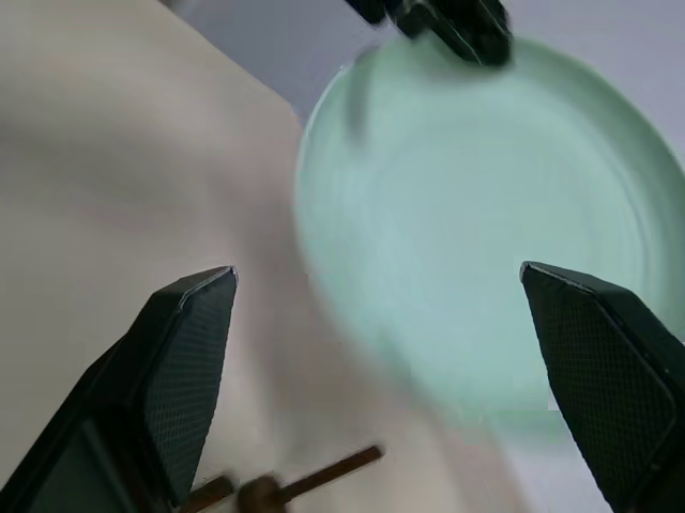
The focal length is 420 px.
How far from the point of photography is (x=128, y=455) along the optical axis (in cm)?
6.0

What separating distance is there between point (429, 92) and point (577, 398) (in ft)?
0.595

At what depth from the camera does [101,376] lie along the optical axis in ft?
0.199

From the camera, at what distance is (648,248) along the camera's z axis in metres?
0.206

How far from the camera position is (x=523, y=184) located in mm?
217

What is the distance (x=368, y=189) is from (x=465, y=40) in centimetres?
9.1

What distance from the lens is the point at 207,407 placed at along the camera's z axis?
8.3 centimetres

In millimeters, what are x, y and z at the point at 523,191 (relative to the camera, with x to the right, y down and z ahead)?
(96, -33, 216)

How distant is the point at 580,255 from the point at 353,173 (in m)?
0.120

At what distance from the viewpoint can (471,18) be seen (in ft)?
0.674

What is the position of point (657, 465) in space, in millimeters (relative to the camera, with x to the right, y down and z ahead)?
(47, 30, 60)

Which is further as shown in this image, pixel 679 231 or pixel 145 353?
pixel 679 231

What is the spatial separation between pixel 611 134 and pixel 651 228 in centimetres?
5.3

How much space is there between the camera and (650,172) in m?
0.212

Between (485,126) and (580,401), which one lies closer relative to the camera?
(580,401)

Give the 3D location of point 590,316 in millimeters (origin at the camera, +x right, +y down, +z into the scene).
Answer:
(46, 11, 76)

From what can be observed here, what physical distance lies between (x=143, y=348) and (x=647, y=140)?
0.829 ft

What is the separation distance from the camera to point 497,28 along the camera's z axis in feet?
0.678

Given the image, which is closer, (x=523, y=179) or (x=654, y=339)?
(x=654, y=339)

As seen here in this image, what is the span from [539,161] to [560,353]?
0.165 metres

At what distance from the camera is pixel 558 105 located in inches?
8.88
